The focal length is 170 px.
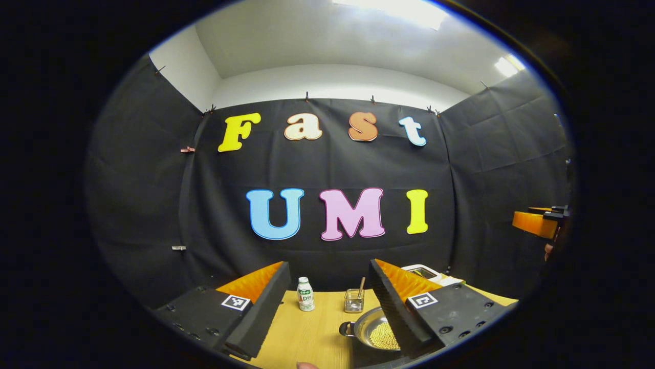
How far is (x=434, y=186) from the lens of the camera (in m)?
0.901

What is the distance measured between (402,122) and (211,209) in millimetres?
1409

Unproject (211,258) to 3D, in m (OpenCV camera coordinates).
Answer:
(-0.708, 0.494, 0.724)

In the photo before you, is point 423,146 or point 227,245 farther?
point 423,146

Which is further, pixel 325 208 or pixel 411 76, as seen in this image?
pixel 411 76

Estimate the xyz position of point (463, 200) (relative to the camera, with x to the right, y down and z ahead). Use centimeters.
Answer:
(91.3, 10.2, 81.0)

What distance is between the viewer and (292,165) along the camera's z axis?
0.901 metres

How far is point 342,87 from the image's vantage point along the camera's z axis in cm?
113.3

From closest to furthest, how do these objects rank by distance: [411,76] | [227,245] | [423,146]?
[227,245] < [423,146] < [411,76]

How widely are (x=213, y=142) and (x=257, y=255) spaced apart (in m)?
0.882

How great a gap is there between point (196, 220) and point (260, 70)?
1637 mm

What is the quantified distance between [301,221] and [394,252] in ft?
1.866

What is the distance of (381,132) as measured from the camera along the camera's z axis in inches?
38.24

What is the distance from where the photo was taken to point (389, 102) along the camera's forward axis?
109.1 centimetres

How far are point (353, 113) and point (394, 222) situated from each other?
0.829 metres

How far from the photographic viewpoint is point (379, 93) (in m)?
1.142

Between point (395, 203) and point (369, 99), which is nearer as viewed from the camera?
point (395, 203)

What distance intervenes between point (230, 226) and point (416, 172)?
1.181 metres

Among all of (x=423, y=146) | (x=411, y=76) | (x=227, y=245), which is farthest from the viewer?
(x=411, y=76)

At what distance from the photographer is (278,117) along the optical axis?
0.962m

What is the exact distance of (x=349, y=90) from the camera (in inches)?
44.38

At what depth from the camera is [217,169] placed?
856 millimetres

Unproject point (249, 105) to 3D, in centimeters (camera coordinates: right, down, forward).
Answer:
(-57.0, -68.2, 97.5)
